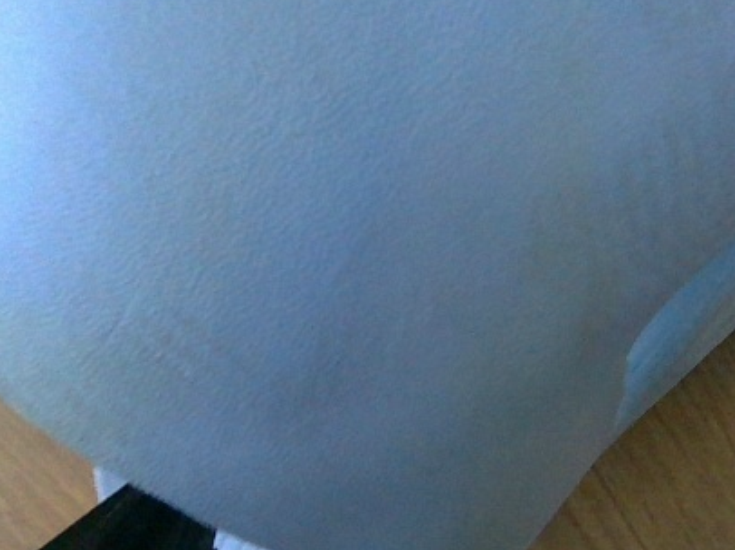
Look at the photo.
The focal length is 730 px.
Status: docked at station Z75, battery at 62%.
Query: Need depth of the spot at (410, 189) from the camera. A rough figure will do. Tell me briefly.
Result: The depth of the spot at (410, 189) is 6 cm.
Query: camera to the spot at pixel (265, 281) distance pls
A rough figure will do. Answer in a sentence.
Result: Measured from the camera, the spot at pixel (265, 281) is 6 cm away.
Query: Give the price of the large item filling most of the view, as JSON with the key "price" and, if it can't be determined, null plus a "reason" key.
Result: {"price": null, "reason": "The photo doesn't show what it costs."}
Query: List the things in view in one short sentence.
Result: A large, pale blue-grey textured object, a wood-grain surface, and a black piece with white beside it at the lower left.
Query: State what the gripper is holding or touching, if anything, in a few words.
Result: Unclear; no grip is plainly visible.
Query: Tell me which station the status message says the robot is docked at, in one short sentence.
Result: The robot is docked at station Z75.
